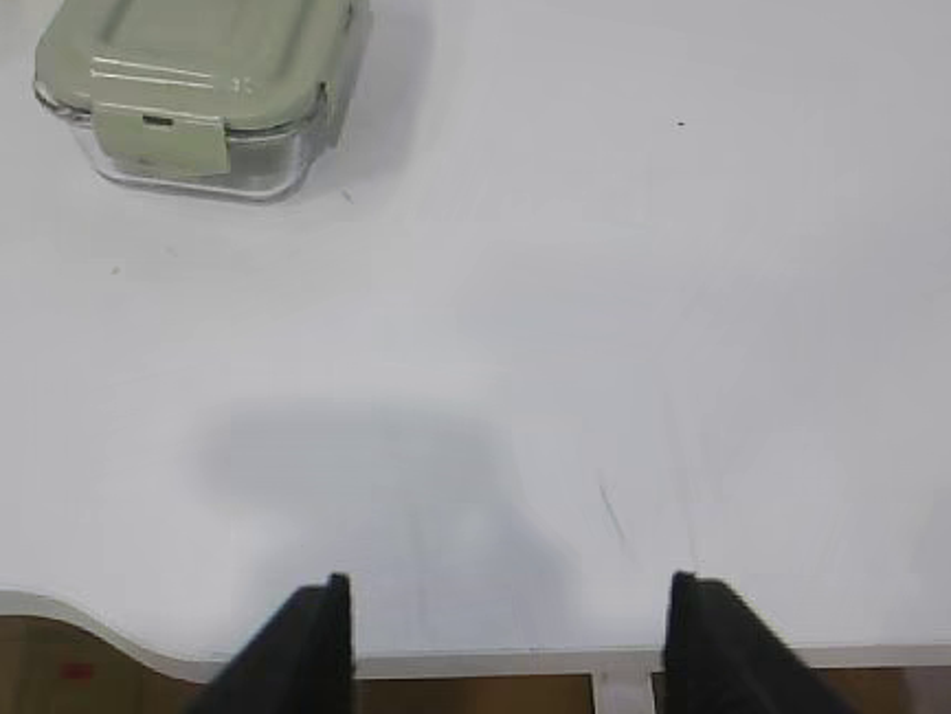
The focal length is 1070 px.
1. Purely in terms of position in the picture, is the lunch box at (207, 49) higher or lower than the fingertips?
higher
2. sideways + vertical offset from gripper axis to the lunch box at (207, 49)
4.0in left / 1.4in up
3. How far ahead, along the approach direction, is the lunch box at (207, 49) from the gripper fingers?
12.4in
